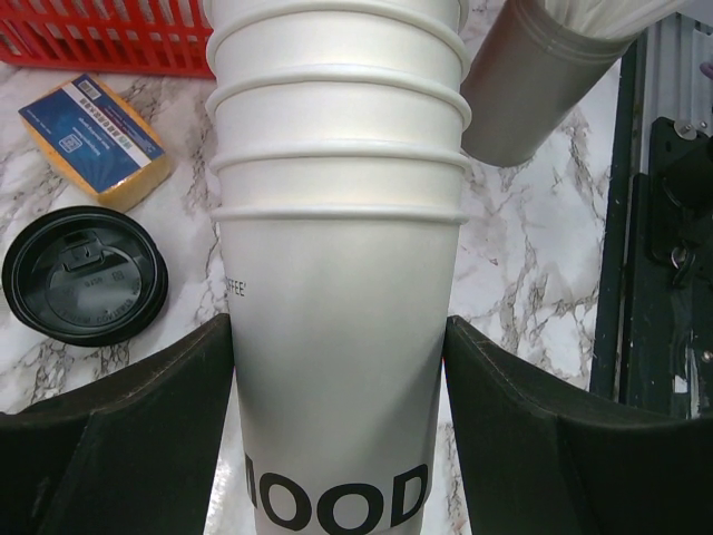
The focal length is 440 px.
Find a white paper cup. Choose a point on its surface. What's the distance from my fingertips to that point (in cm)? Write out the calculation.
Where the fingertips would meet: at (340, 328), depth ≈ 14.9 cm
White paper cup: at (340, 289), depth ≈ 10.9 cm
Forward = object depth − fingertip depth = 10.9 − 14.9 = -4.0 cm
Right of the fingertips ≈ 0.2 cm
Down from the fingertips ≈ -1.5 cm
Distance = √(forward² + right² + down²) = √((-4.0)² + 0.2² + (-1.5)²) = 4.3 cm
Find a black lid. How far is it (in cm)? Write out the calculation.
Pixel: (85, 275)
Opposite edges: (85, 206), (85, 346)
Apparent size = 346 − 206 = 140 px
True size ≈ 9.5 cm
Depth = focal length × true size / apparent size = 440 × 9.5 / 140 = 29.9 cm
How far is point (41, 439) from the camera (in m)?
0.057
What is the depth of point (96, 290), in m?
0.297
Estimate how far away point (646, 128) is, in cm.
51.6
